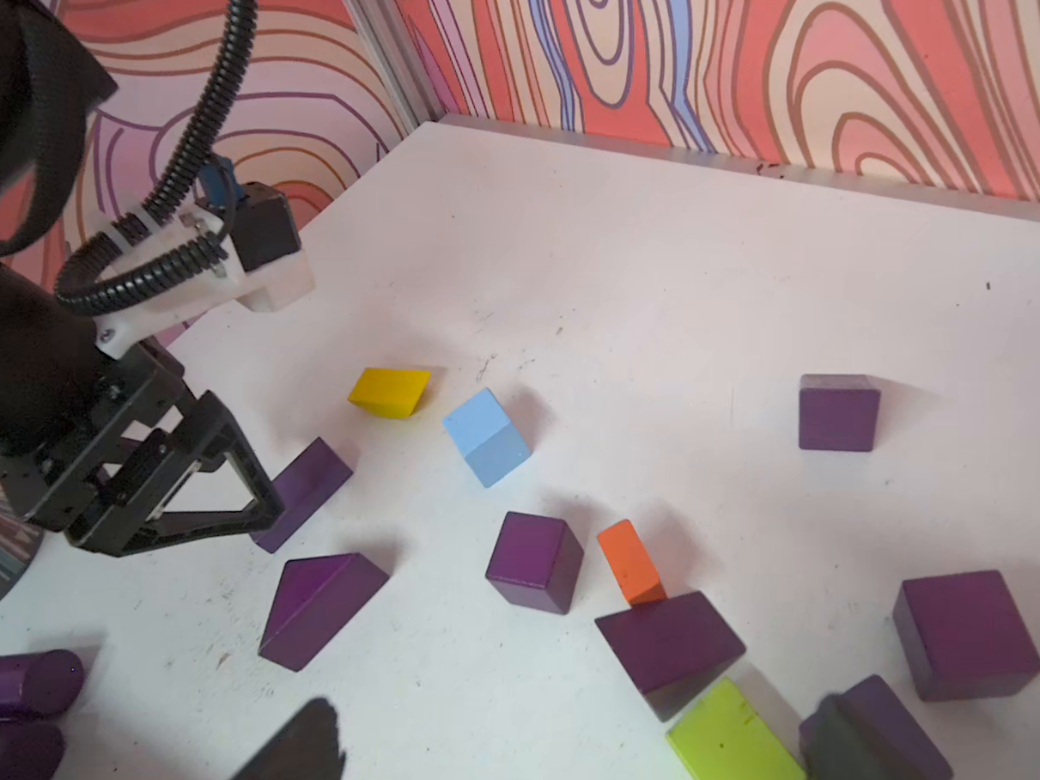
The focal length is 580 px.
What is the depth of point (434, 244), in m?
0.469
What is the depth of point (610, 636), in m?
0.204
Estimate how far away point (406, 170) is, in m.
0.559
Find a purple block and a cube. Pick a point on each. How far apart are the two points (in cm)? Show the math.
Purple block: at (328, 587), depth ~ 27.2 cm
Cube: at (970, 648), depth ~ 18.0 cm
Offset across the image ~ 23.9 cm
Depth offset = 27.2 - 18.0 = 9.2 cm
Total distance = sqrt(offset across the image**2 + depth offset**2) = sqrt(23.9**2 + 9.2**2) = 25.6 cm
